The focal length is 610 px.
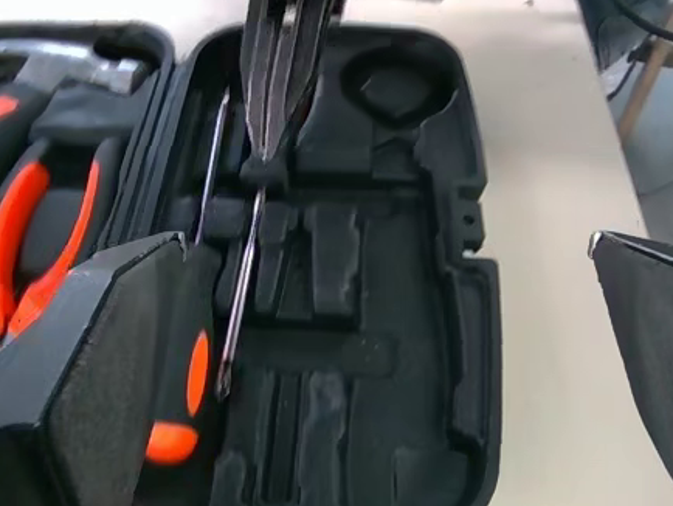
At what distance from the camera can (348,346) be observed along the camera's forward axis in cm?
22.9

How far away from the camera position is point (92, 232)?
24.5 cm

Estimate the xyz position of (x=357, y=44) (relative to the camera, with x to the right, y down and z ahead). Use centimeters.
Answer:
(1.1, -10.5, 30.3)

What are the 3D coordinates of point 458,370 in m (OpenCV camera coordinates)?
(0.042, 0.040, 0.215)

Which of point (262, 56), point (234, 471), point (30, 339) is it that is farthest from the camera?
point (262, 56)

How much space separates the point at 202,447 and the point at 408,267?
10.3cm

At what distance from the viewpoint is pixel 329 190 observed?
0.272 metres

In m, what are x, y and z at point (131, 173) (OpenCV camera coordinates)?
(-0.086, -0.034, 0.258)

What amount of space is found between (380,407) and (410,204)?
0.093 meters

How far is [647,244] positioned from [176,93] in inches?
9.55

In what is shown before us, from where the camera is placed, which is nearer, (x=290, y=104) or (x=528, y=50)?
(x=290, y=104)

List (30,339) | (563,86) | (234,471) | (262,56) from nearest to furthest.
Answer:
(30,339) < (234,471) < (262,56) < (563,86)

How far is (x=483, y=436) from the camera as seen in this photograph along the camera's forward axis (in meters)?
0.199

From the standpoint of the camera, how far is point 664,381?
82 mm

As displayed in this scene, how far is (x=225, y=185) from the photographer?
271 millimetres

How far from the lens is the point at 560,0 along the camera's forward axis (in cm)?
34.5

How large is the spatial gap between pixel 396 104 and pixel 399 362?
12.4 centimetres

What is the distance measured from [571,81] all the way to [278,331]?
19.8 centimetres

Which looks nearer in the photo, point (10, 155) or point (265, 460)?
point (265, 460)

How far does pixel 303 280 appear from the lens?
24.2cm

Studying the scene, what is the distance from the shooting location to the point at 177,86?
291mm

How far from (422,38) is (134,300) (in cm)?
25.7

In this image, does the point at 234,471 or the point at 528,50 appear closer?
the point at 234,471
